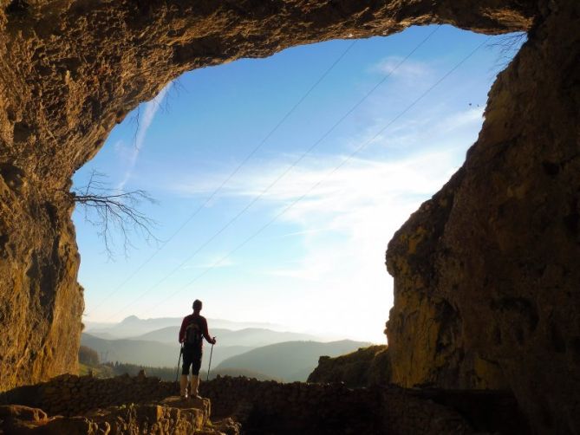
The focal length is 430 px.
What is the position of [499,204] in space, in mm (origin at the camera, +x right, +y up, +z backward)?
(4906, 314, -10172)

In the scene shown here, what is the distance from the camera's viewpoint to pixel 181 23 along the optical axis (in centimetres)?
918

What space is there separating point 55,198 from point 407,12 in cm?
998

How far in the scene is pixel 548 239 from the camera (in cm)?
845

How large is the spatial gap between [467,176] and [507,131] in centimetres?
170

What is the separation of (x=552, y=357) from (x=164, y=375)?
5787 cm

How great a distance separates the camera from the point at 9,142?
7.38 m

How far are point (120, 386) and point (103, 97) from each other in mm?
7418

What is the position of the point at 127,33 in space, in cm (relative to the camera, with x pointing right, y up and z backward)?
(-318, 361, -852)

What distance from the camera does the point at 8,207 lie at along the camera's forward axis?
7.24 metres

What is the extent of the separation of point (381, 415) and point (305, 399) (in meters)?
2.01

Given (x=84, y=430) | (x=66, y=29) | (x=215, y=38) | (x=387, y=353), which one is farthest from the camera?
(x=387, y=353)

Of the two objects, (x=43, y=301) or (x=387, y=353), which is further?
(x=387, y=353)

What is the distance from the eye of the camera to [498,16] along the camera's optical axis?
37.5 feet

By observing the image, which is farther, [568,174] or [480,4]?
[480,4]

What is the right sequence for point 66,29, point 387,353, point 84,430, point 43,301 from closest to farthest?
point 84,430, point 66,29, point 43,301, point 387,353

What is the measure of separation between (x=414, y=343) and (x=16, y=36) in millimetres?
14374

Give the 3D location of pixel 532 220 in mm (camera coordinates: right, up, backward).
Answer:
(5005, -63, -8969)

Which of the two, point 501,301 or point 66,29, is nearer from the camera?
point 66,29

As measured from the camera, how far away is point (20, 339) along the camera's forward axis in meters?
8.05

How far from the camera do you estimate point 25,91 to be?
7488 millimetres

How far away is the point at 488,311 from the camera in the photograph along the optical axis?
410 inches

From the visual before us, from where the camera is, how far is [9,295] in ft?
24.2
